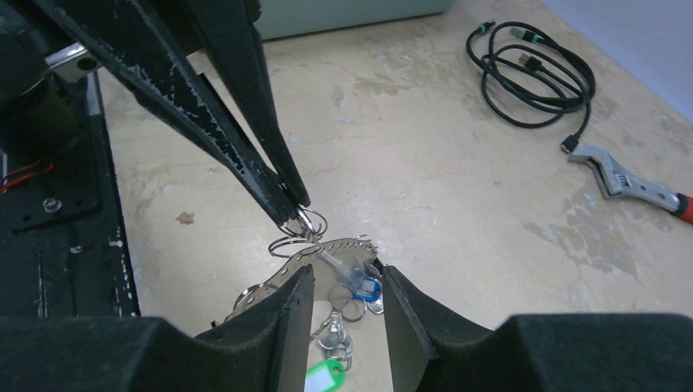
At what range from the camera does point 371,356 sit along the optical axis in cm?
28.6

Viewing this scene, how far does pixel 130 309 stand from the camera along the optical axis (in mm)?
286

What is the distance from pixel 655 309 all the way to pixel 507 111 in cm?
26.8

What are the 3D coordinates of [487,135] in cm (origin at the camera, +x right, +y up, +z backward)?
(16.4, 7.9, -43.3)

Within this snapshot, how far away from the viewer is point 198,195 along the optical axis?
1.149 feet

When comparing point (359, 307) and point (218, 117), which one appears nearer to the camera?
point (218, 117)

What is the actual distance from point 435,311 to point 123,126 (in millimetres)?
419

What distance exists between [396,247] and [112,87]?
380 mm

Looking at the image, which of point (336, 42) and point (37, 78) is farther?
point (336, 42)

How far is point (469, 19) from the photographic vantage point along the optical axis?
57.1cm

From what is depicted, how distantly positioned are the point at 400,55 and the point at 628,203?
13.28 inches

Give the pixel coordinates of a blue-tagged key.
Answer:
(369, 291)

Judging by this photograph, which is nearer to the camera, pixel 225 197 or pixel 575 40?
pixel 225 197

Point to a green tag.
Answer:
[327,378]

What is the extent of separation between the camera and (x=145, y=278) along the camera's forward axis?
0.992 ft

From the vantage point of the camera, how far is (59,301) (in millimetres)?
282

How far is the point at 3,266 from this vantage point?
290mm

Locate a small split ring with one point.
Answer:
(313,223)

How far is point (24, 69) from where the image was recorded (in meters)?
0.272

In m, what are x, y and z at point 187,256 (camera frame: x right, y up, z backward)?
(-0.148, -0.050, -0.316)
